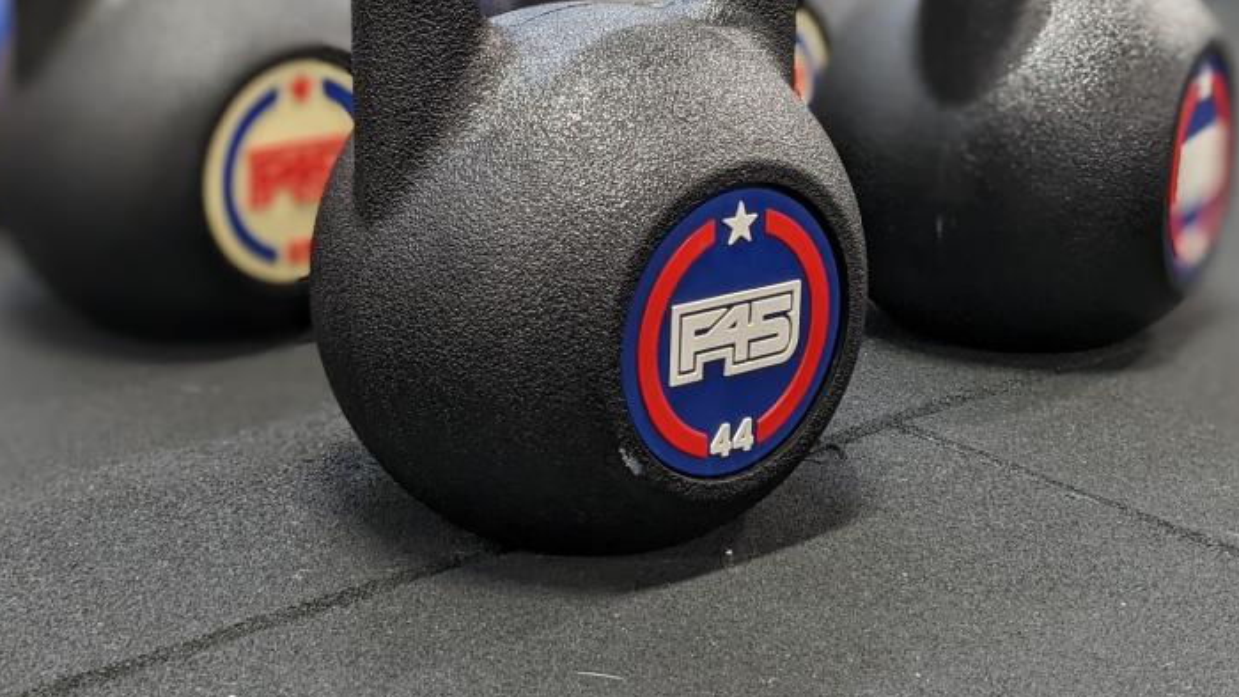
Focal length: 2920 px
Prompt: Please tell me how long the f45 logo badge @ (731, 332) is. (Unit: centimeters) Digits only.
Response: 10.2

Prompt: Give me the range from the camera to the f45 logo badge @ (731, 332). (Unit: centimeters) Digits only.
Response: 100.9

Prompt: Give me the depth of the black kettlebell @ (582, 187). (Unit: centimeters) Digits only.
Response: 99.1

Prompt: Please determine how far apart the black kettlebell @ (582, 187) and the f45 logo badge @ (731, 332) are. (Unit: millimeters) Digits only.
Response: 75

